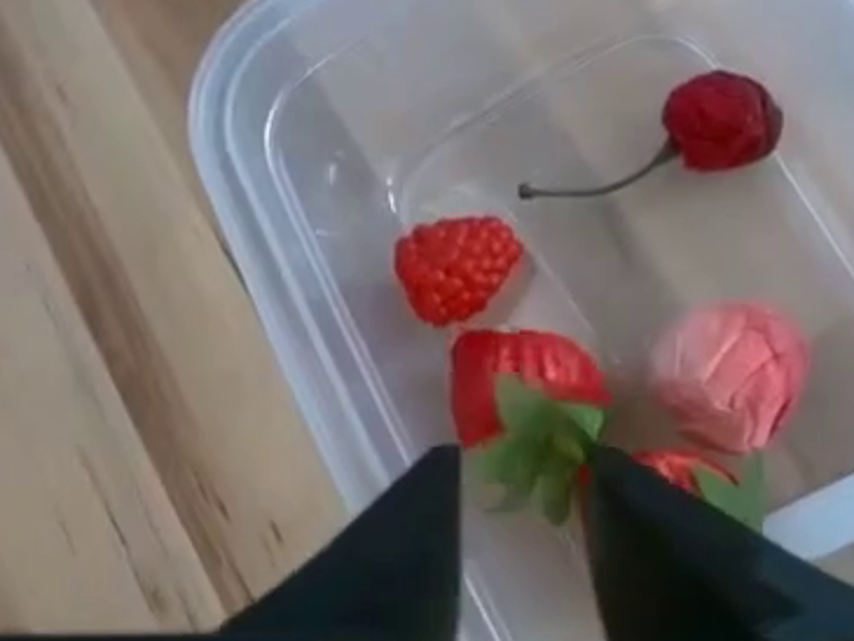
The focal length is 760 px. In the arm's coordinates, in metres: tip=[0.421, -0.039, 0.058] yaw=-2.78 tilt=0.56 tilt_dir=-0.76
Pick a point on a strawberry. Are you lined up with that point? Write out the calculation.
Strawberry: at (525, 391)
Going straight down, the gripper lands at: (580, 467)
Error right in the picture ≈ -0.003 m
Error up in the picture ≈ 0.014 m
Picture right, in the arm's axes = (cos(yaw), sin(yaw)) = (cos(-2.78), sin(-2.78)) = (-0.935, -0.354)
Picture up, in the arm's axes = (-sin(yaw), cos(yaw)) = (0.354, -0.935)
Move = error right × picture right + error up × picture up = -0.003 × (-0.935, -0.354) + 0.014 × (0.354, -0.935) = (0.008, -0.012) m
Goal = tip + move = (0.421, -0.039) + (0.008, -0.012) = (0.429, -0.051) m
Distance to move = √(0.008² + (-0.012)²) = 0.014 m
Lined up (within 0.02 m)? 0.014 < 0.02, so yes
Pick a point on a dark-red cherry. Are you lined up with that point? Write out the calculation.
Dark-red cherry: at (721, 120)
Going straight down, the gripper lands at: (580, 467)
Error right in the picture ≈ 0.032 m
Error up in the picture ≈ 0.071 m
Picture right, in the arm's axes = (cos(yaw), sin(yaw)) = (cos(-2.78), sin(-2.78)) = (-0.935, -0.354)
Picture up, in the arm's axes = (-sin(yaw), cos(yaw)) = (0.354, -0.935)
Move = error right × picture right + error up × picture up = 0.032 × (-0.935, -0.354) + 0.071 × (0.354, -0.935) = (-0.005, -0.078) m
Goal = tip + move = (0.421, -0.039) + (-0.005, -0.078) = (0.416, -0.117) m
Distance to move = √((-0.005)² + (-0.078)²) = 0.078 m
Lined up (within 0.02 m)? 0.078 ≥ 0.02, so no
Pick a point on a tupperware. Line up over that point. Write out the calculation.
Tupperware: at (310, 85)
Going straight down, the gripper lands at: (580, 467)
Error right in the picture ≈ -0.045 m
Error up in the picture ≈ 0.075 m
Picture right, in the arm's axes = (cos(yaw), sin(yaw)) = (cos(-2.78), sin(-2.78)) = (-0.935, -0.354)
Picture up, in the arm's axes = (-sin(yaw), cos(yaw)) = (0.354, -0.935)
Move = error right × picture right + error up × picture up = -0.045 × (-0.935, -0.354) + 0.075 × (0.354, -0.935) = (0.069, -0.054) m
Goal = tip + move = (0.421, -0.039) + (0.069, -0.054) = (0.490, -0.093) m
Distance to move = √(0.069² + (-0.054)²) = 0.088 m
Lined up already (within 0.02 m)? 0.088 ≥ 0.02, so no
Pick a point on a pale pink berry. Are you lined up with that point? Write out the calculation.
Pale pink berry: at (728, 373)
Going straight down, the gripper lands at: (580, 467)
Error right in the picture ≈ 0.030 m
Error up in the picture ≈ 0.018 m
Picture right, in the arm's axes = (cos(yaw), sin(yaw)) = (cos(-2.78), sin(-2.78)) = (-0.935, -0.354)
Picture up, in the arm's axes = (-sin(yaw), cos(yaw)) = (0.354, -0.935)
Move = error right × picture right + error up × picture up = 0.030 × (-0.935, -0.354) + 0.018 × (0.354, -0.935) = (-0.022, -0.027) m
Goal = tip + move = (0.421, -0.039) + (-0.022, -0.027) = (0.399, -0.066) m
Distance to move = √((-0.022)² + (-0.027)²) = 0.035 m
Lined up (within 0.02 m)? 0.035 ≥ 0.02, so no
